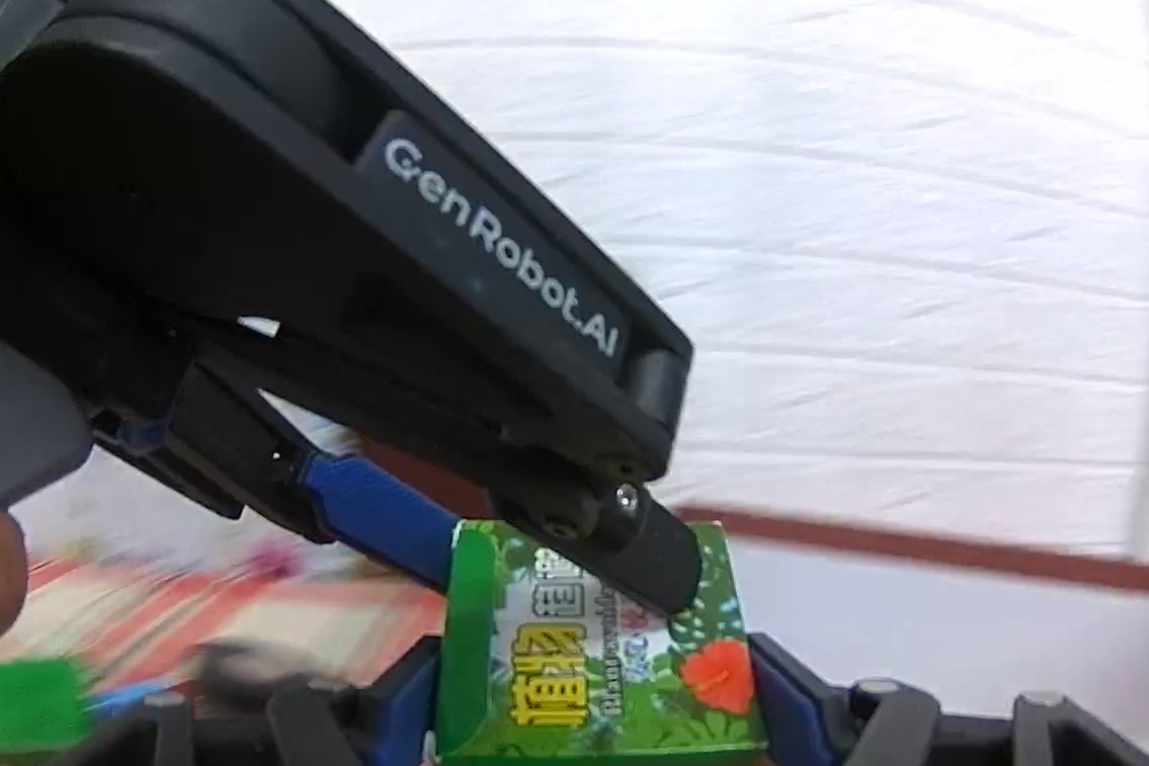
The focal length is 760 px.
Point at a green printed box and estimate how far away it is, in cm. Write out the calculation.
Position in the image: (569, 694)
Opposite edges: (441, 660), (750, 666)
Size in pixels = √((750 − 441)² + (666 − 660)²) = 309 px
Real size ≈ 5.1 cm
Depth = focal length × real size ÷ size in pixels = 760 × 5.1 ÷ 309 = 12.5 cm
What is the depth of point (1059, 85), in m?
0.48
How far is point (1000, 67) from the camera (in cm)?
47.8
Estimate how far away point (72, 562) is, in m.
0.54
